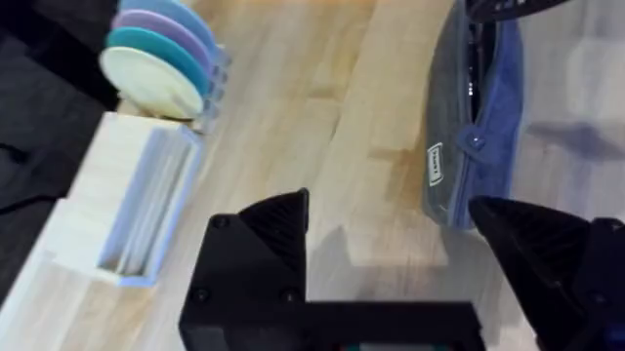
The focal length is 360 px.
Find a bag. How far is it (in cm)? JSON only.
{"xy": [474, 110], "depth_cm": 28.3}
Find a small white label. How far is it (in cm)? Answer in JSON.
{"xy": [435, 151], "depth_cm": 32.5}
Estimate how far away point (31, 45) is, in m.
1.146
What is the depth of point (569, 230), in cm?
15.0
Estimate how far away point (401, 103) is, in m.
0.400
